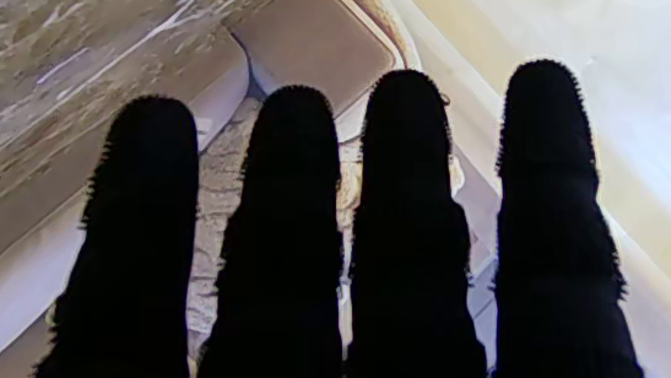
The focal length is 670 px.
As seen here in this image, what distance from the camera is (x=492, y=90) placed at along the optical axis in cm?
51.3

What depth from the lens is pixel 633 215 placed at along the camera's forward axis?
1.657ft

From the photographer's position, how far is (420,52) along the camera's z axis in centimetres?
51.7

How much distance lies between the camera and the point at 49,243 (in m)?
0.523

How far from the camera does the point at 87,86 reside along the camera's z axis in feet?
1.159

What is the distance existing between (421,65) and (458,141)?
6.6cm

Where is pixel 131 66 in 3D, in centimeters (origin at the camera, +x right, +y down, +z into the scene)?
(-11.5, -7.1, 38.4)

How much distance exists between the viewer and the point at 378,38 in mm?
510

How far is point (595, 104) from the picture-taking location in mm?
513

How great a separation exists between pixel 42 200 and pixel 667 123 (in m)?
0.483

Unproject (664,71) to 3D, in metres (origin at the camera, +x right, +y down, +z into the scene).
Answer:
(0.266, -0.095, 0.518)

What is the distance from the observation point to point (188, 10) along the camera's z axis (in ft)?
1.149

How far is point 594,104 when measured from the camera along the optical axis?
0.513m

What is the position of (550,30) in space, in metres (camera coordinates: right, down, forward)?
(0.174, -0.128, 0.519)
